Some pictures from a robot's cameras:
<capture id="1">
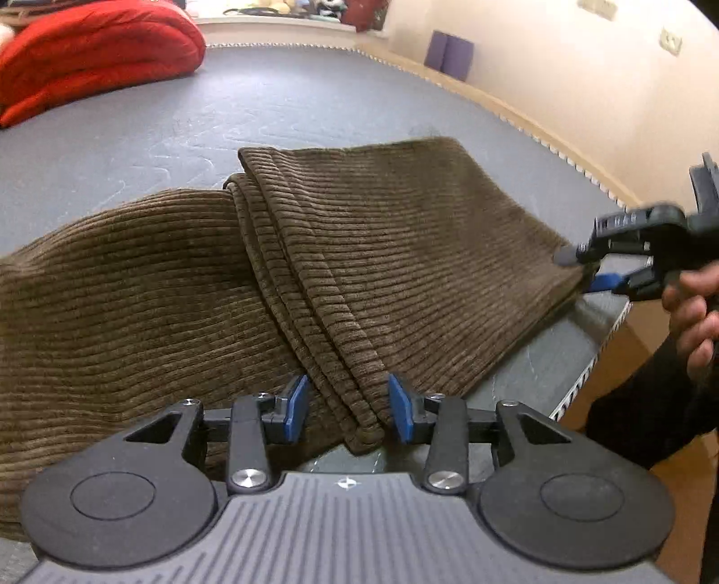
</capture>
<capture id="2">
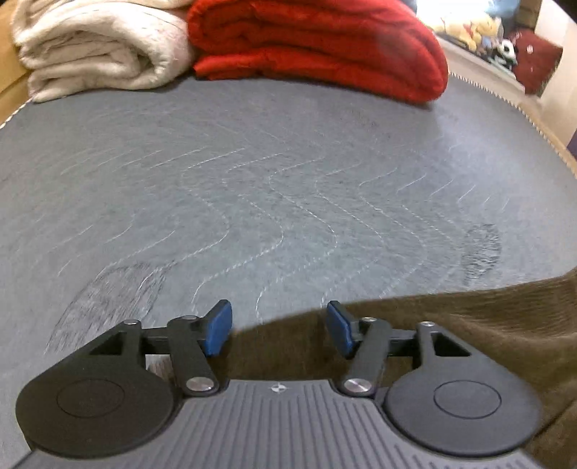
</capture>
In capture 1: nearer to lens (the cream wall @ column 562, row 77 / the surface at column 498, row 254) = surface at column 498, row 254
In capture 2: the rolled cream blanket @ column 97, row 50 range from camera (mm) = 354
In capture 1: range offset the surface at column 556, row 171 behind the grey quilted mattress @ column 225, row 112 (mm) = 187
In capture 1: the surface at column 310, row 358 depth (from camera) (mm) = 169
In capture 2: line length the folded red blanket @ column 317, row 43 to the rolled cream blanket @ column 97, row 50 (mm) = 461
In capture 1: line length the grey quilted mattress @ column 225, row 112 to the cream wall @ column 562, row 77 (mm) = 1349
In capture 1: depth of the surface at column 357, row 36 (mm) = 1237
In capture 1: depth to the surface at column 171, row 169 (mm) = 297
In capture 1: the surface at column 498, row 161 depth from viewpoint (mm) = 514
